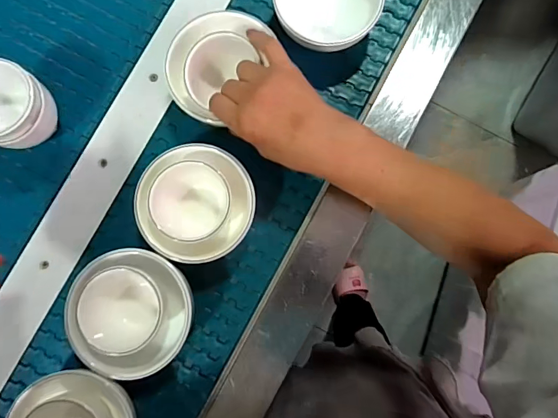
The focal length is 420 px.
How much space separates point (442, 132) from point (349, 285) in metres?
0.582

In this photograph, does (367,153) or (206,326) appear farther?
(206,326)

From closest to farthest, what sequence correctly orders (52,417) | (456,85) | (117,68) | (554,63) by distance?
(52,417) → (117,68) → (554,63) → (456,85)

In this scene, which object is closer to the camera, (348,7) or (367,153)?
(367,153)

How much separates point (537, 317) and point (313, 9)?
37.2 cm

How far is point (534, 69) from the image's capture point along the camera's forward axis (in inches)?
53.76

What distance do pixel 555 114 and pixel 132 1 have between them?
122.5cm

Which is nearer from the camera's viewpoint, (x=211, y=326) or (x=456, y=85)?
(x=211, y=326)

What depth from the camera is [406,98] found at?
1.376ft

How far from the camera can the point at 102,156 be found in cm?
46.0

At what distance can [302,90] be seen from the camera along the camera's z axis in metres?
0.356

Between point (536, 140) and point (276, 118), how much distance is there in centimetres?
123.6

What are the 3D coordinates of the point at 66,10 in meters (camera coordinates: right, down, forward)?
(-0.242, -0.226, 0.480)

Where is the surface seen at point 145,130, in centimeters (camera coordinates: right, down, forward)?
(-14.7, -8.6, 46.1)

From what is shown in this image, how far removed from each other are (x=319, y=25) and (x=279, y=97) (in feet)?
0.548

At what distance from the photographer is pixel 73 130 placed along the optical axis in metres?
0.468

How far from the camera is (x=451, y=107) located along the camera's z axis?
5.204ft

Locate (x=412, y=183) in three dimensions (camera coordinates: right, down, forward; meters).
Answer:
(0.112, -0.022, 0.344)

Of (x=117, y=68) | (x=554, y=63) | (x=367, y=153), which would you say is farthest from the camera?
(x=554, y=63)

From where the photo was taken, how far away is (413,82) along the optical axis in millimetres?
421

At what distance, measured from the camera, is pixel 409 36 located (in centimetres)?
42.5

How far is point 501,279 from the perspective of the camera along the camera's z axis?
33.4 cm

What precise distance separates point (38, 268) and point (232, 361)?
23.2 cm
